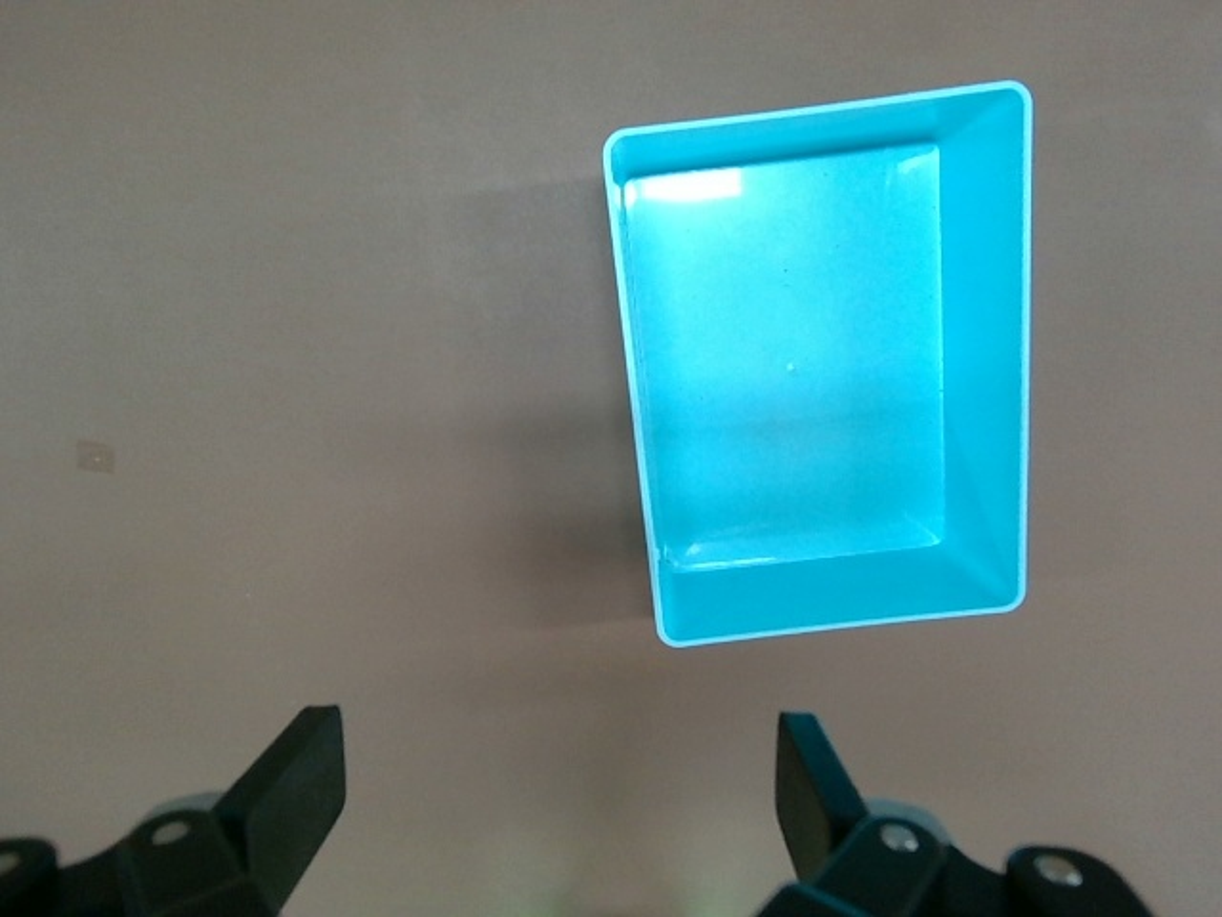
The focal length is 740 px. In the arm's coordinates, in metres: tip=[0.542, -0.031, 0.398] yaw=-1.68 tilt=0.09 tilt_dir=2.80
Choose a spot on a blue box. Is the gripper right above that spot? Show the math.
Blue box: at (825, 262)
Where the gripper would land: (606, 433)
Gap right in the picture ≈ 0.156 m
Gap up in the picture ≈ 0.123 m
Picture right, in the arm's axes = (cos(yaw), sin(yaw)) = (cos(-1.68), sin(-1.68)) = (-0.109, -0.994)
Picture up, in the arm's axes = (-sin(yaw), cos(yaw)) = (0.994, -0.109)
Move = gap right × picture right + gap up × picture up = 0.156 × (-0.109, -0.994) + 0.123 × (0.994, -0.109) = (0.105, -0.168) m
New position = tip + move = (0.542, -0.031) + (0.105, -0.168) = (0.647, -0.199) m
Distance to move = √(0.105² + (-0.168)²) = 0.198 m
Lined up (within 0.02 m)? 0.198 ≥ 0.02, so no
